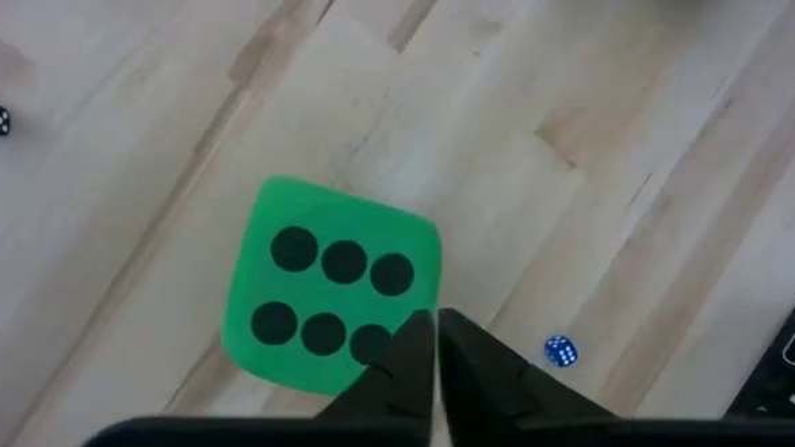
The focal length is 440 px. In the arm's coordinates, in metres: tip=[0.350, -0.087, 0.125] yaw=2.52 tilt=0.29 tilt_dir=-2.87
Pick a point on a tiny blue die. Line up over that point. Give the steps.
Tiny blue die: pixel (560, 347)
Where the gripper would land: (395, 280)
Error right in the image ≈ 0.114 m
Error up in the image ≈ -0.059 m
Image right, in the arm's axes = (cos(yaw), sin(yaw)) = (cos(2.52), sin(2.52)) = (-0.813, 0.582)
Image up, in the arm's axes = (-sin(yaw), cos(yaw)) = (-0.582, -0.813)
Move = error right * image right + error up * image up = 0.114 * (-0.813, 0.582) + (-0.059) * (-0.582, -0.813) = (-0.058, 0.114) m
Goal = tip + move = (0.350, -0.087) + (-0.058, 0.114) = (0.292, 0.027) m
Distance to move = sqrt((-0.058)^2 + 0.114^2) = 0.128 m
Lined up before moving (within 0.02 m)? 0.128 >= 0.02, so no
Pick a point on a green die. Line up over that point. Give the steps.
Green die: pixel (336, 275)
Where the gripper would land: (395, 280)
Error right in the image ≈ -0.022 m
Error up in the image ≈ 0.003 m
Image right, in the arm's axes = (cos(yaw), sin(yaw)) = (cos(2.52), sin(2.52)) = (-0.813, 0.582)
Image up, in the arm's axes = (-sin(yaw), cos(yaw)) = (-0.582, -0.813)
Move = error right * image right + error up * image up = -0.022 * (-0.813, 0.582) + 0.003 * (-0.582, -0.813) = (0.016, -0.015) m
Goal = tip + move = (0.350, -0.087) + (0.016, -0.015) = (0.366, -0.102) m
Distance to move = sqrt(0.016^2 + (-0.015)^2) = 0.022 m
Lined up before moving (within 0.02 m)? 0.022 >= 0.02, so no
